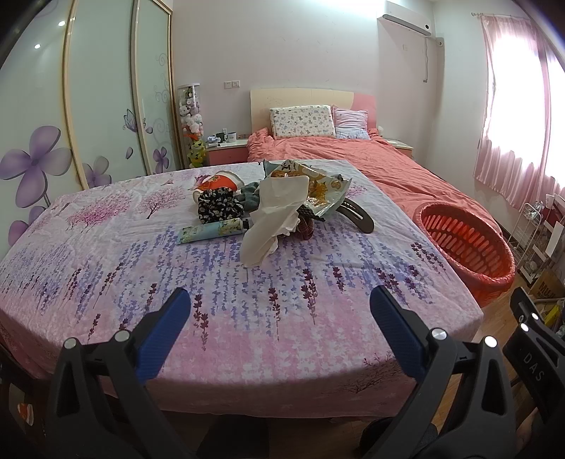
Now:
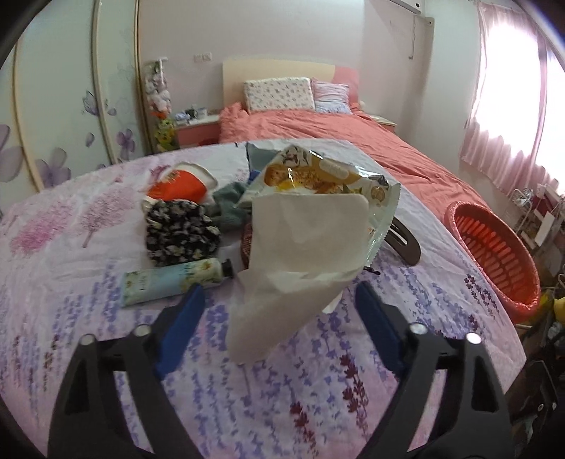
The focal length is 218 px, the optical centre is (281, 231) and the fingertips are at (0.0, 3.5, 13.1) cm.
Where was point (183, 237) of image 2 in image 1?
[222, 206]
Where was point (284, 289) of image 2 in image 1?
[268, 212]
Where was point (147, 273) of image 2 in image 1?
[197, 226]
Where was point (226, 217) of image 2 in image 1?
[247, 201]
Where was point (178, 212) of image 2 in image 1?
[221, 192]
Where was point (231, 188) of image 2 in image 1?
[251, 185]
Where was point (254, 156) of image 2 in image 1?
[268, 168]
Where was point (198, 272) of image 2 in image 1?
[229, 223]
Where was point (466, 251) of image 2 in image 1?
[423, 231]
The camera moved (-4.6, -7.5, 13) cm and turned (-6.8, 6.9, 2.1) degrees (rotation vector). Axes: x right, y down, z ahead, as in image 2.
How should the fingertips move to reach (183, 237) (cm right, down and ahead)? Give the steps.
Same point in image 1: (222, 206)
Lens distortion: small
With the camera's turn undone = (222, 206) rotated by (6.8, -6.9, -2.1) degrees = (190, 180)
Shift in y = 180 − 237 = -57 px
Pixels from centre = 180 − 231 = -51 px
Depth = (focal length × move down − pixels from centre × move ahead) / shift = (218 × (-7.5) − (-51) × 13) / (-57) = (-1635 − (-663)) / (-57) = -972 / (-57) = 17.1 cm
Right of the camera ≈ -8.3 cm
Down from the camera ≈ 0.5 cm
Offset = (right, down, depth) − fingertips = (-8.3, 0.5, 17.1) − (0.0, 3.5, 13.1) = (-8.3, -3.0, 4.0) cm
Between the fingers? no
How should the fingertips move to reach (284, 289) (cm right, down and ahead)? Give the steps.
Same point in image 1: (268, 212)
Lens distortion: small
With the camera's turn undone = (268, 212) rotated by (6.8, -6.9, -2.1) degrees = (240, 186)
Shift in y = 186 − 289 = -103 px
Pixels from centre = 186 − 231 = -45 px
Depth = (focal length × move down − pixels from centre × move ahead) / shift = (218 × (-7.5) − (-45) × 13) / (-103) = (-1635 − (-585)) / (-103) = -1050 / (-103) = 10.2 cm
Right of the camera = (x − centre x) × depth / focal length = (284 − 281) × 10.2 / 218 = 0.1 cm
Down from the camera = (y − centre y) × depth / focal length = (289 − 231) × 10.2 / 218 = 2.7 cm
Offset = (right, down, depth) − fingertips = (0.1, 2.7, 10.2) − (0.0, 3.5, 13.1) = (0.1, -0.8, -2.9) cm
Between the fingers? maybe
